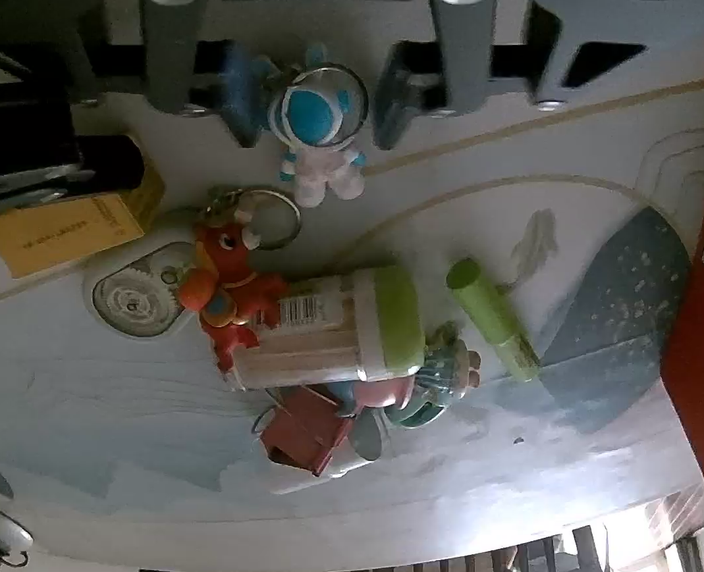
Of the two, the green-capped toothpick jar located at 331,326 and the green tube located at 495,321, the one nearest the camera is the green-capped toothpick jar.
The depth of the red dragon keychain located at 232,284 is eighteen centimetres.
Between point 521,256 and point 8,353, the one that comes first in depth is point 521,256.
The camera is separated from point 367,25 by fifteen centimetres.
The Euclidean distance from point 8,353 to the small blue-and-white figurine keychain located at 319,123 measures twenty-five centimetres.
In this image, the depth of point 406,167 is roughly eighteen centimetres.
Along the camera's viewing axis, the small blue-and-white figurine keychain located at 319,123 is fifteen centimetres out.
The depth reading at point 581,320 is twenty-four centimetres.
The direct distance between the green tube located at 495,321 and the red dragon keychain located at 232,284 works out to twelve centimetres.
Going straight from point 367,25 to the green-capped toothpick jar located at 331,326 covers eleven centimetres.
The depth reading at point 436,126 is seventeen centimetres.
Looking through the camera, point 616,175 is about nineteen centimetres away.
